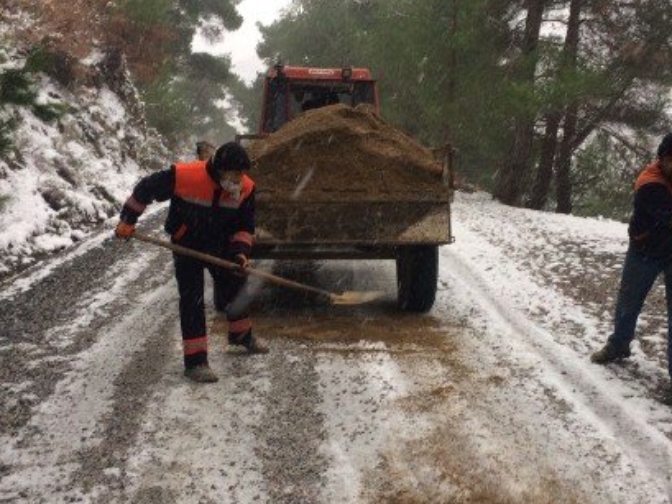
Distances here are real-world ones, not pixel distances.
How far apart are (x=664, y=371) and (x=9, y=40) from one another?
12.2 m

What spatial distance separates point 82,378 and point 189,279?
90cm

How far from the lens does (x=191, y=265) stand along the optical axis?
4186mm

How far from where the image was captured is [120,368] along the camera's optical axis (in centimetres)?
421

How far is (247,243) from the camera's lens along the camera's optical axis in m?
4.29

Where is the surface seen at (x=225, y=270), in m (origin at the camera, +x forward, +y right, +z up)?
(4.46, -0.78, -0.13)

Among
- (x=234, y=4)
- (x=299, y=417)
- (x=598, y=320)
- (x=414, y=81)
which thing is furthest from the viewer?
(x=234, y=4)

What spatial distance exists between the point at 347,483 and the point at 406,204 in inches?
97.7

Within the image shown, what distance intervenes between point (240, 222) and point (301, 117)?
5.71 feet

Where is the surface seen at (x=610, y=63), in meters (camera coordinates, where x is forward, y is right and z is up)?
(11.83, 5.26, 3.62)

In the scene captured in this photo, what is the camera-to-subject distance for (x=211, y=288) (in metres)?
6.28

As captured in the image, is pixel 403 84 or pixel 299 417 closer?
pixel 299 417

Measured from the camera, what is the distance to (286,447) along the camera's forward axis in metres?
3.27

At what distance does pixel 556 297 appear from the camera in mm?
6143

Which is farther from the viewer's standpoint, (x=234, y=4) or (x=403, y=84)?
(x=234, y=4)

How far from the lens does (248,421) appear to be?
3.55 metres

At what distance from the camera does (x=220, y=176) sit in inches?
160

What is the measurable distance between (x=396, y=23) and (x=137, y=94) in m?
7.28

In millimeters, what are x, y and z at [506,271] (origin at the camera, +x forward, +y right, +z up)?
(7135, 1977, -230)

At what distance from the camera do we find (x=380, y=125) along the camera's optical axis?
533 centimetres

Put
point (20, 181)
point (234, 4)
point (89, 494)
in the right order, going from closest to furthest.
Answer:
point (89, 494) < point (20, 181) < point (234, 4)

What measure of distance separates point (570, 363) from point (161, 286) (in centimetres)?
383
